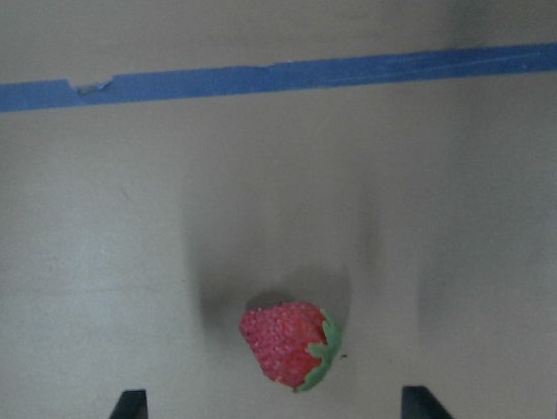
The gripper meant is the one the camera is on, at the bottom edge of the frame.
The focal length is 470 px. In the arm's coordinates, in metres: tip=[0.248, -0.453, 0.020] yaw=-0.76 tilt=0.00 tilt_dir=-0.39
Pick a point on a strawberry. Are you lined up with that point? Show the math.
Strawberry: pixel (294, 336)
Where the gripper would land: (267, 369)
Error right in the picture ≈ 0.008 m
Error up in the picture ≈ 0.022 m
Picture right, in the arm's axes = (cos(yaw), sin(yaw)) = (cos(-0.76), sin(-0.76)) = (0.725, -0.689)
Picture up, in the arm's axes = (-sin(yaw), cos(yaw)) = (0.689, 0.725)
Move = error right × picture right + error up × picture up = 0.008 × (0.725, -0.689) + 0.022 × (0.689, 0.725) = (0.021, 0.010) m
New position = tip + move = (0.248, -0.453) + (0.021, 0.010) = (0.269, -0.443) m
Distance to move = √(0.021² + 0.010²) = 0.023 m
Lined up (within 0.02 m)? 0.023 ≥ 0.02, so no
